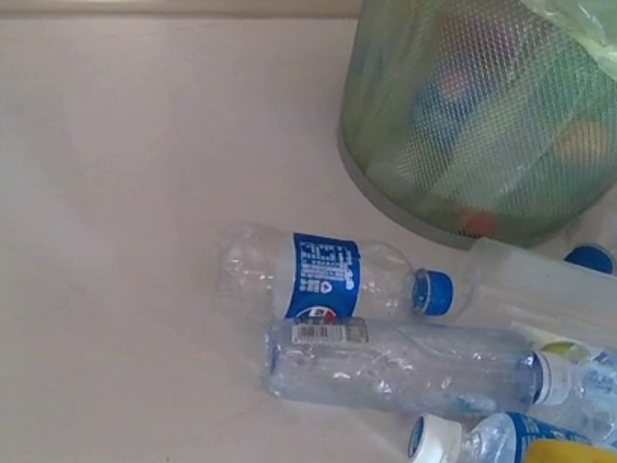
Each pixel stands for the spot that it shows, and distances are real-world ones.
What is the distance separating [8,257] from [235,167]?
0.608ft

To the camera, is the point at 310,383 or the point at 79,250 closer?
the point at 310,383

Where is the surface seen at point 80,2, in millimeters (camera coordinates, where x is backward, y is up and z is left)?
(-584, 231, 229)

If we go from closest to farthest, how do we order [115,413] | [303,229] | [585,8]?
[585,8]
[115,413]
[303,229]

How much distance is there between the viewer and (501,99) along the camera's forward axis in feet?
1.147

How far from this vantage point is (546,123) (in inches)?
13.94

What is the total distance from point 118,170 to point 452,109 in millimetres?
251

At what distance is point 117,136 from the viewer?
1.565ft

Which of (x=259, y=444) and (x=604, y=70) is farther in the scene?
(x=259, y=444)

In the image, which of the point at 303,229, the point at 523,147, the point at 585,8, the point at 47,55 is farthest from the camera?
the point at 47,55

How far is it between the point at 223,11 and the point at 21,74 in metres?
0.224

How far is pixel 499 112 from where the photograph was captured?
0.357 m

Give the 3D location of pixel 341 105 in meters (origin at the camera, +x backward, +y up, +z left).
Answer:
(-0.546, 0.113, -0.028)

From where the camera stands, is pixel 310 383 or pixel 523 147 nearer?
pixel 310 383

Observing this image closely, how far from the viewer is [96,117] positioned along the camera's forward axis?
486mm

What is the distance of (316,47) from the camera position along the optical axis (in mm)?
591

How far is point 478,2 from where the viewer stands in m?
0.318

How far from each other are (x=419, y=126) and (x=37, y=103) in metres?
0.315

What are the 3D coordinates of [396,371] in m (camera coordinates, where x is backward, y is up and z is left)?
(-0.346, -0.081, -0.050)

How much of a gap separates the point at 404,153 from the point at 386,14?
3.65 inches

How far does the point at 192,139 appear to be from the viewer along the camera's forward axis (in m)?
0.489

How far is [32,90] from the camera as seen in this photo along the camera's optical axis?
0.493 m

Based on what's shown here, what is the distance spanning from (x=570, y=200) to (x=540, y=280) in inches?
2.59
